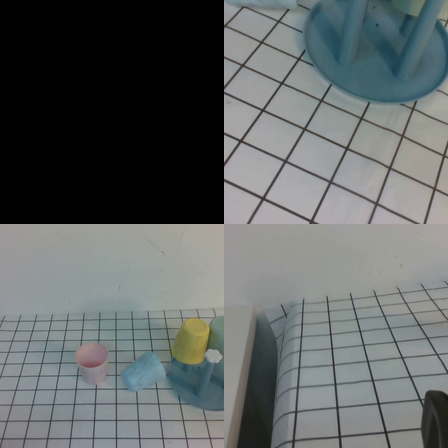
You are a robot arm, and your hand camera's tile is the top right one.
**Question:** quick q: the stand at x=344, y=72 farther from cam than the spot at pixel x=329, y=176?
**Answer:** Yes

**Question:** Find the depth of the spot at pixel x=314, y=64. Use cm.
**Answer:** 37.9 centimeters

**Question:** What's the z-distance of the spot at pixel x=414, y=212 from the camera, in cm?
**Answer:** 30.9 centimeters

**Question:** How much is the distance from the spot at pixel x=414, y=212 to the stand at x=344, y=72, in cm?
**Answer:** 17.2 centimeters

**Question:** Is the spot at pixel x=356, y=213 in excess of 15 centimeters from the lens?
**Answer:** Yes

